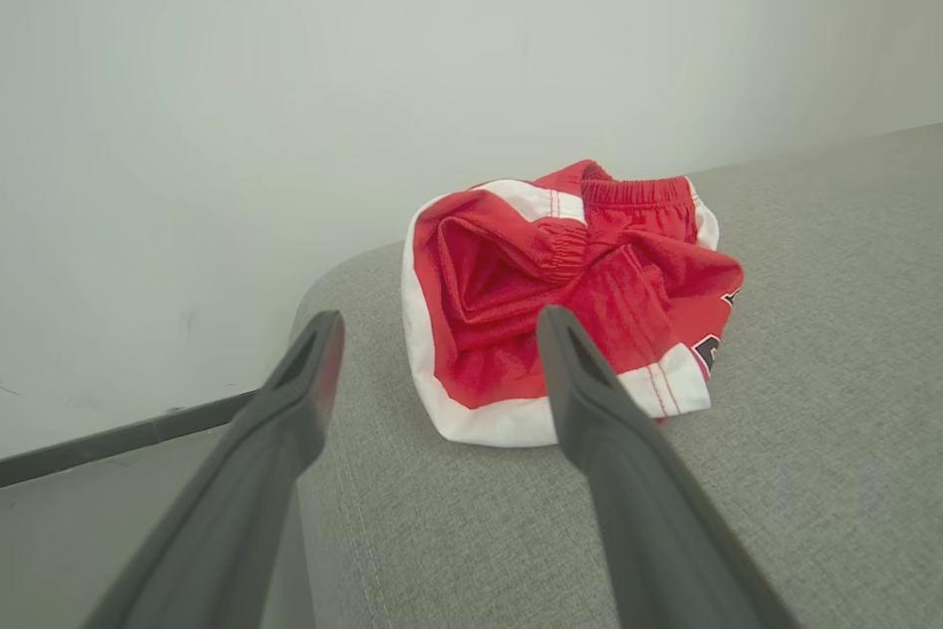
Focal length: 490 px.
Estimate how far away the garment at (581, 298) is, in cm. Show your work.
True span ≈ 19.2 cm
Edge pixels: (405, 338), (738, 264)
Apparent span = √((738 − 405)² + (338 − 264)²) = 341 px
Distance = focal length × true span / apparent span = 490 × 19.2 / 341 = 27.6 cm
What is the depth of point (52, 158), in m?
0.587
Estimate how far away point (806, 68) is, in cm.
81.9
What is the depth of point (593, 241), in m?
0.265
